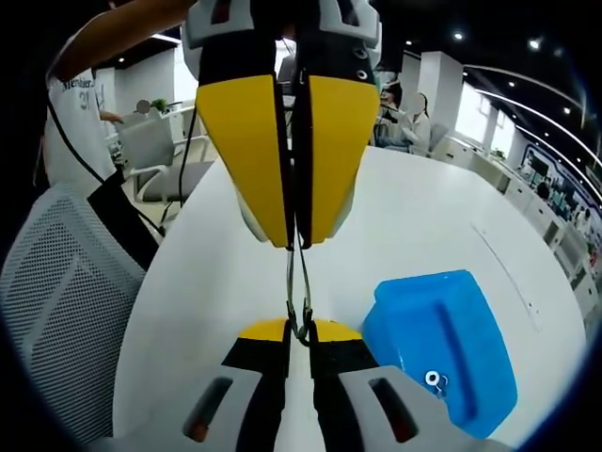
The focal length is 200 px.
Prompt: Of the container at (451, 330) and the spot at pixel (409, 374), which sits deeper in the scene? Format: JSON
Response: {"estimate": "container at (451, 330)"}

